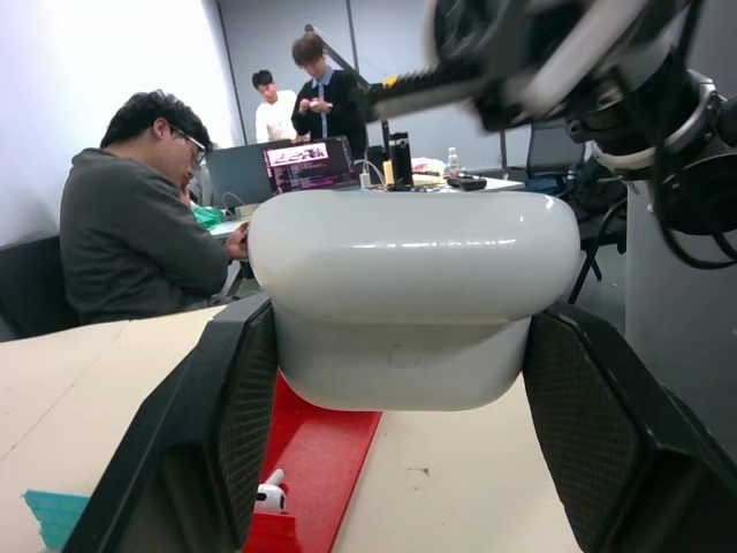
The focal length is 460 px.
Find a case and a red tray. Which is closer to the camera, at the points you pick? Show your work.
Case: pixel (413, 301), depth: about 7.5 cm
Red tray: pixel (327, 451), depth: about 28.6 cm
Comparison: 7.5 < 28.6
Answer: case
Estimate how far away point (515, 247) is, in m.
0.07
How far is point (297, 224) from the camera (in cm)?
7.8
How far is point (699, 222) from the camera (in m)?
0.28
